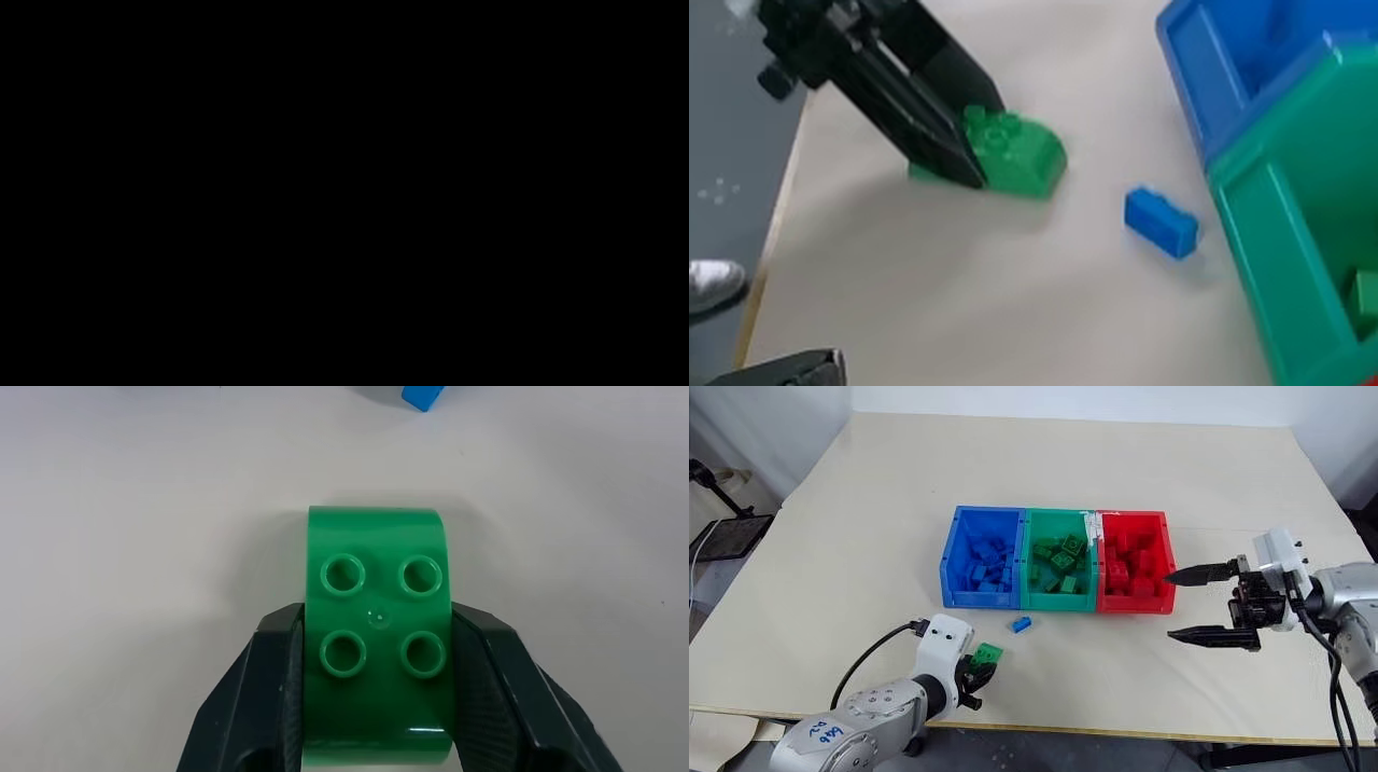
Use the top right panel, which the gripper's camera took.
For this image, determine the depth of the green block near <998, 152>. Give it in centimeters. 34.4 centimeters
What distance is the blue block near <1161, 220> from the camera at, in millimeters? 318 millimeters
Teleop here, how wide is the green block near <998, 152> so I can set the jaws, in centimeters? 4.0 centimeters
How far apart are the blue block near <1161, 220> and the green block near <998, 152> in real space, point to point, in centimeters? 7.6 centimeters
